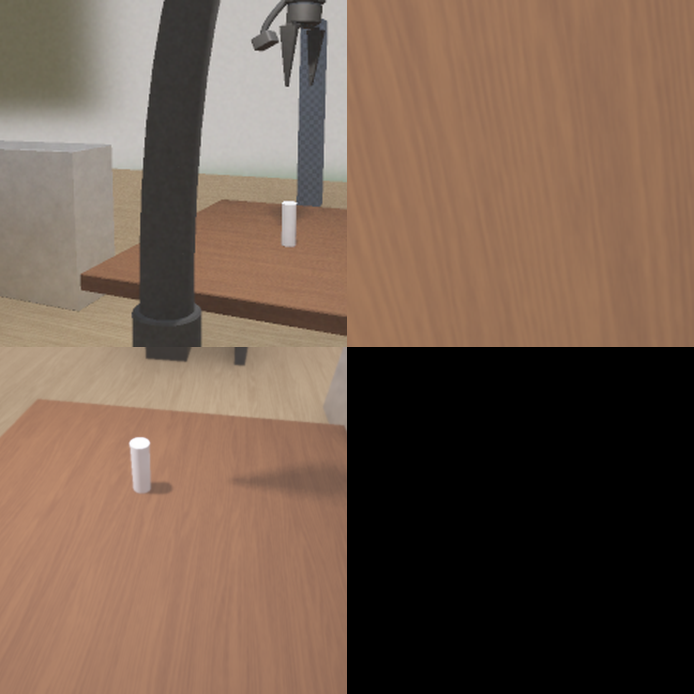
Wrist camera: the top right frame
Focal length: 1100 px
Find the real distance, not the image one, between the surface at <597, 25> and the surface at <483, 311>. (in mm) They're about 129 millimeters apart.
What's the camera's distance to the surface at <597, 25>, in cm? 40.7 centimeters, roughly.
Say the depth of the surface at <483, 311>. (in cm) It's 45.8 centimeters away.
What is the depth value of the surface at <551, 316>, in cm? Estimated at 46.3 centimeters.
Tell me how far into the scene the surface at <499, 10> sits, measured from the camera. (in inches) 15.7 inches from the camera.
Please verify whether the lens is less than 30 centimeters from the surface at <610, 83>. no
